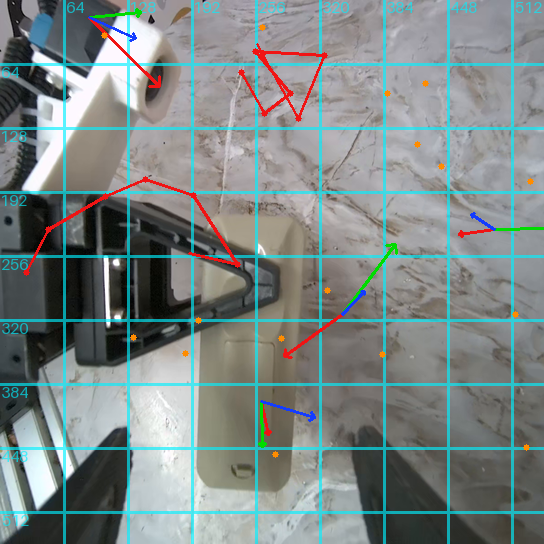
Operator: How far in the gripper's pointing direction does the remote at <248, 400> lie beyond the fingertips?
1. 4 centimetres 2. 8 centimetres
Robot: 1
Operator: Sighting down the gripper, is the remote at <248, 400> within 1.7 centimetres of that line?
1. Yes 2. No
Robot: 2
